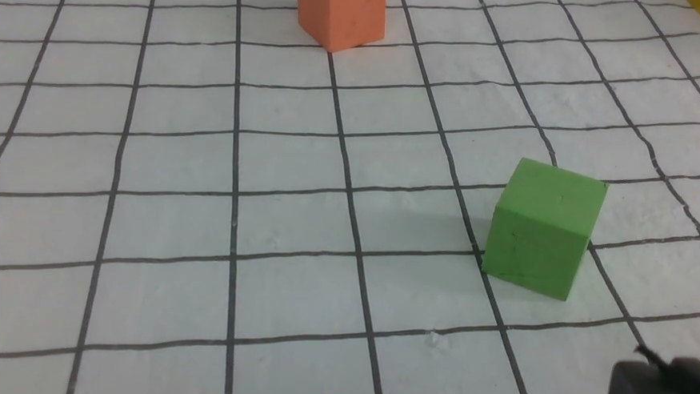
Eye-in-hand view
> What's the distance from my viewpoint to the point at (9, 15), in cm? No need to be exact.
42 centimetres
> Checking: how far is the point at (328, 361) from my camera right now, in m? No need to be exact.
0.25 metres
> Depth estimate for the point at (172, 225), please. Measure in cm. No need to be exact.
30 centimetres
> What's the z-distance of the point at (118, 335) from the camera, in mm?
253 millimetres
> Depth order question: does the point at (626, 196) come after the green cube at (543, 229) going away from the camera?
Yes
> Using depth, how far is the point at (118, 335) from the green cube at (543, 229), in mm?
154 millimetres
